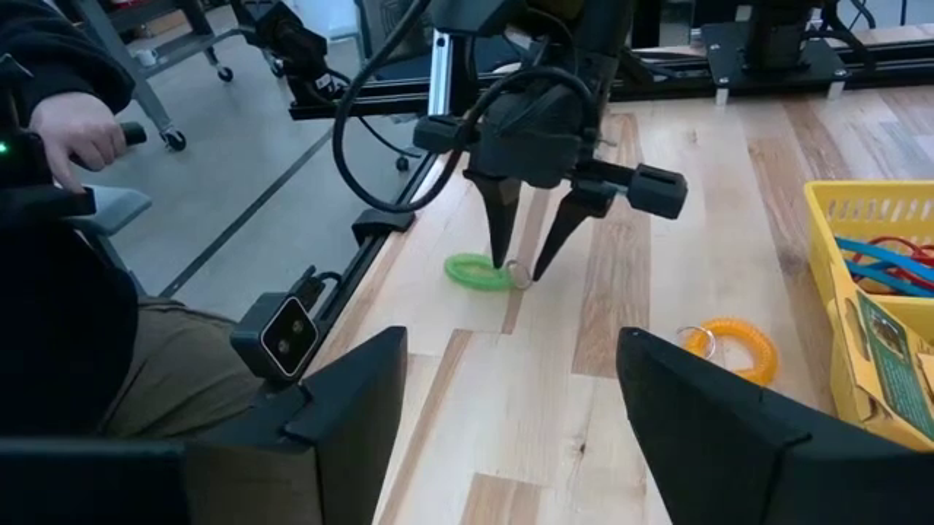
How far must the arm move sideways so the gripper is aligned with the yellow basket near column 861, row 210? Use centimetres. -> My estimate is 24.9 centimetres right.
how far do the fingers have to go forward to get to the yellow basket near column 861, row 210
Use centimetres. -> It's 20.6 centimetres.
